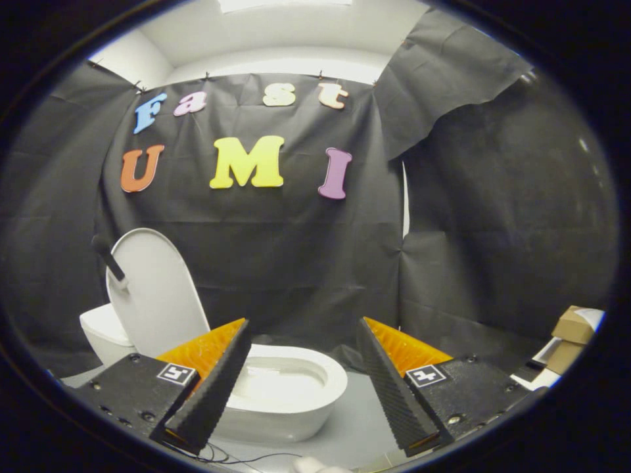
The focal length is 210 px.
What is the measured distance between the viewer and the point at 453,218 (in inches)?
26.57

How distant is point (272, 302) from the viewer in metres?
1.087

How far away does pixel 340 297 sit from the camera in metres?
1.120

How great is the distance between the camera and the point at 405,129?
80.2 cm

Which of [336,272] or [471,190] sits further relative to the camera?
[336,272]

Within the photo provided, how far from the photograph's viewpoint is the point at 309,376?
51.6 cm

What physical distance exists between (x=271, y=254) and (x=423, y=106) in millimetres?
1098

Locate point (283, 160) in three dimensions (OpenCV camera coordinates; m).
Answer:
(-0.164, -0.456, 1.034)

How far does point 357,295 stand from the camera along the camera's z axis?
111.0cm

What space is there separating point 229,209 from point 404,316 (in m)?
1.112

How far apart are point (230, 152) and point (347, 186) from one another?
66.4 centimetres

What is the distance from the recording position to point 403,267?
102.2 centimetres

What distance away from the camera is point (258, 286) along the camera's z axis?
42.07 inches

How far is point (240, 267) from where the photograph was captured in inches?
41.22

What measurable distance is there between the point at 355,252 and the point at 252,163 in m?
0.763

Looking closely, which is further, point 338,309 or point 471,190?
point 338,309

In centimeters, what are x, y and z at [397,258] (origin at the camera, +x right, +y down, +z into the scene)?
(42.5, 12.9, 103.8)

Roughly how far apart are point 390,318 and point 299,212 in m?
0.819

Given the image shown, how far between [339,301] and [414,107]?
1205 millimetres

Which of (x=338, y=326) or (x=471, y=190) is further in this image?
(x=338, y=326)

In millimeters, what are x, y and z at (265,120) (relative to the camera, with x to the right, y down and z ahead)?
(-277, -752, 998)
